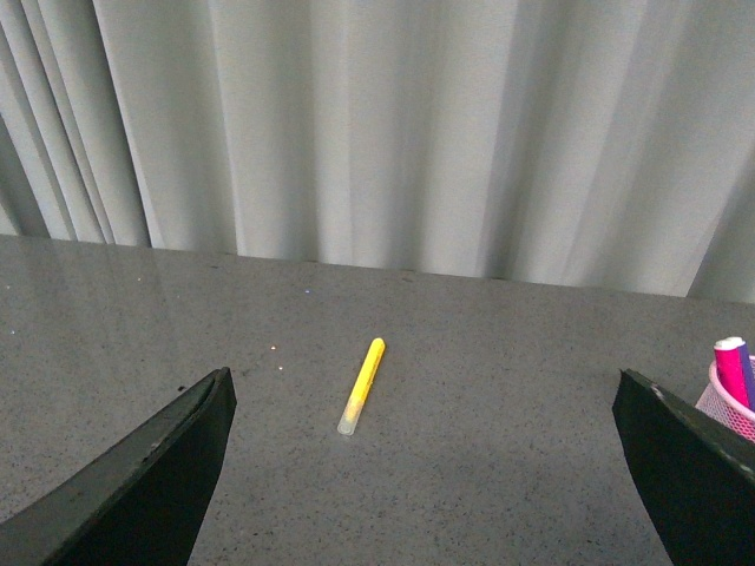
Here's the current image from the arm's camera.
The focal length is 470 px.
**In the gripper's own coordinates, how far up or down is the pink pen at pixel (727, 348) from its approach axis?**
153mm down

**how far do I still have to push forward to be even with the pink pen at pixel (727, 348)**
215mm

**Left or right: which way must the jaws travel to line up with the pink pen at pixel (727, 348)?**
right

